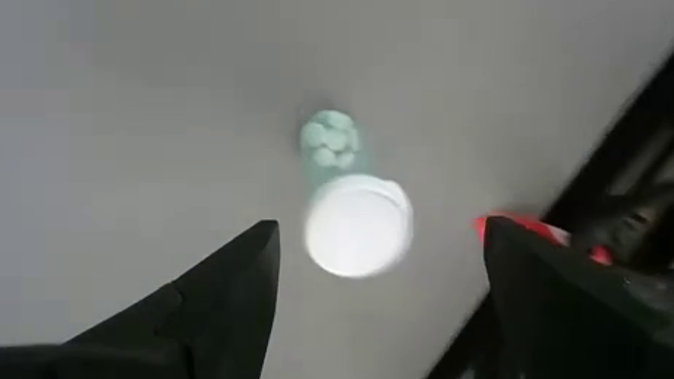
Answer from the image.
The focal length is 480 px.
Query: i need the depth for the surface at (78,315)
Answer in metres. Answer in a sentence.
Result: From where the picture was taken, the surface at (78,315) is about 0.199 metres away.
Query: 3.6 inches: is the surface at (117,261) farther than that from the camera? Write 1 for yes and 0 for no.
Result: 1
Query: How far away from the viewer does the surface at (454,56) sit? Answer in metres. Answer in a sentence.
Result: Along the camera's viewing axis, the surface at (454,56) is 0.158 metres out.
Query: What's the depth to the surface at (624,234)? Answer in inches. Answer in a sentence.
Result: Measured from the camera, the surface at (624,234) is 7.1 inches away.
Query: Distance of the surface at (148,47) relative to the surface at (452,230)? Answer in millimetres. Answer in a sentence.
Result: Measured in 3D, the distance from the surface at (452,230) to the surface at (148,47) is 129 millimetres.
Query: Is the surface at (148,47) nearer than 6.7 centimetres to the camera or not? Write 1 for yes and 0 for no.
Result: 0
